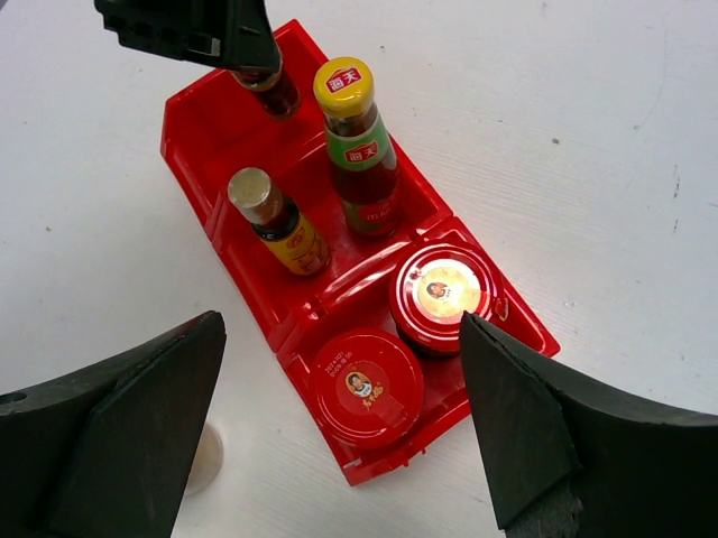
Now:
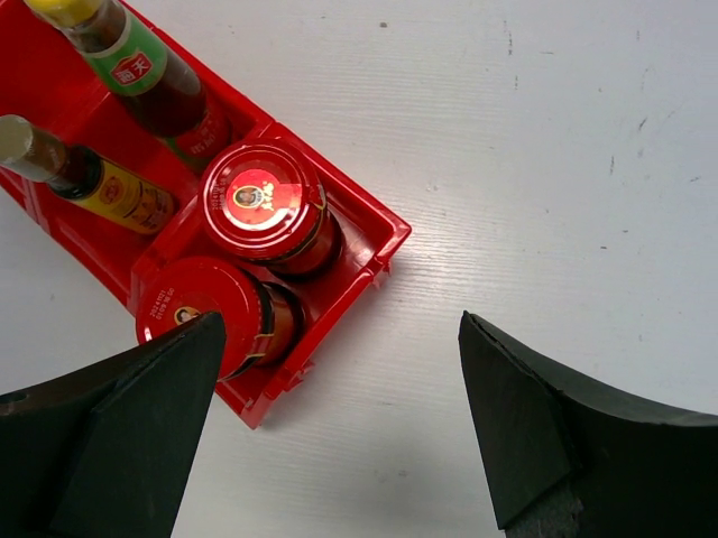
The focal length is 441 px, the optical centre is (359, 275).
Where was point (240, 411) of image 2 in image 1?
[343, 466]
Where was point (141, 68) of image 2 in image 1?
[370, 153]
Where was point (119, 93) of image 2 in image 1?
[339, 165]
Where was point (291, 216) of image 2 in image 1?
hidden
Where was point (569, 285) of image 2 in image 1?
hidden
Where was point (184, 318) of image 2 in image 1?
[355, 383]
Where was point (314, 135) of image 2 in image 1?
[468, 224]
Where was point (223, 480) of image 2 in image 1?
[303, 522]
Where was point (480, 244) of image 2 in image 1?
[606, 371]
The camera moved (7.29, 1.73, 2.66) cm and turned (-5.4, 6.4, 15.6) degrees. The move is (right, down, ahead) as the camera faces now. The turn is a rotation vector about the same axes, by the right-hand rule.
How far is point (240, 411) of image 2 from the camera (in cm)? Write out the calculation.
Match in image 1: (343, 466)
Lens distortion: small
Corrected for the turn = (343, 466) rotated by (5.4, -6.4, -15.6) degrees = (340, 423)
Parallax in x = 340 - 240 = 100 px
Pixels from centre = 340 - 359 = -19 px
Depth = (focal length * move right - pixels from centre * move ahead) / parallax = (441 * 7.29 - (-19) * 2.66) / 100 = (3214.89 - (-50.54)) / 100 = 3265.43 / 100 = 32.7 cm
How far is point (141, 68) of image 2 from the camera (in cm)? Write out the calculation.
Match in image 1: (370, 153)
Lens distortion: small
Corrected for the turn = (370, 153) rotated by (5.4, -6.4, -15.6) degrees = (280, 115)
Parallax in x = 280 - 141 = 139 px
Pixels from centre = 280 - 359 = -79 px
Depth = (focal length * move right - pixels from centre * move ahead) / parallax = (441 * 7.29 - (-79) * 2.66) / 139 = (3214.89 - (-210.14)) / 139 = 3425.03 / 139 = 24.6 cm
